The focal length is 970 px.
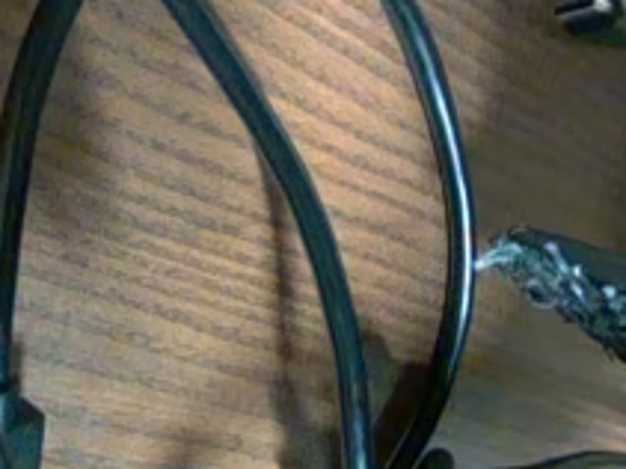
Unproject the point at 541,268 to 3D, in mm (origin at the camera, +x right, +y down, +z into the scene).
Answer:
(37, 6, 164)

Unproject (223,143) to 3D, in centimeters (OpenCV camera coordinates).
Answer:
(-1.4, -1.3, 14.5)

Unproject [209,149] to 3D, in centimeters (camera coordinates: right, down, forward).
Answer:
(-1.6, -1.2, 14.3)

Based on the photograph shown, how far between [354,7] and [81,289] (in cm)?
6.2

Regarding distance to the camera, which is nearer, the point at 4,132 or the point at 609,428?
the point at 4,132

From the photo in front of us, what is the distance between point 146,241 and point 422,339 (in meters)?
0.065

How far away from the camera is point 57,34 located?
0.392ft

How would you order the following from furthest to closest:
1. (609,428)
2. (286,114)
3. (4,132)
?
(609,428) → (286,114) → (4,132)

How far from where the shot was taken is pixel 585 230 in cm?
20.8

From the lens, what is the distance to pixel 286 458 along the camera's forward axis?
6.59 inches

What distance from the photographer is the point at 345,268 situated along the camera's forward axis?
16.6 cm

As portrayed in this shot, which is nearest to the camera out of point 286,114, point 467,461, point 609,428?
point 286,114

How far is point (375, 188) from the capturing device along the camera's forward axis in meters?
0.166

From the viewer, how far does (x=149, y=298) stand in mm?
142

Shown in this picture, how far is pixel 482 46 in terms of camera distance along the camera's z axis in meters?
0.175

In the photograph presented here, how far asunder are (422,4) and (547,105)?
39 mm

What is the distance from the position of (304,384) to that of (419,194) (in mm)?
39

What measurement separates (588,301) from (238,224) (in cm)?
5.9

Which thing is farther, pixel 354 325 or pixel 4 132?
pixel 354 325

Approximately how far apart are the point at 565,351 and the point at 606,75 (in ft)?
0.188

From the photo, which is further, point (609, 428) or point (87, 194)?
point (609, 428)

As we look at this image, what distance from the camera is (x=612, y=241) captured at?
214mm

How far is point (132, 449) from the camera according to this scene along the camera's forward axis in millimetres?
146
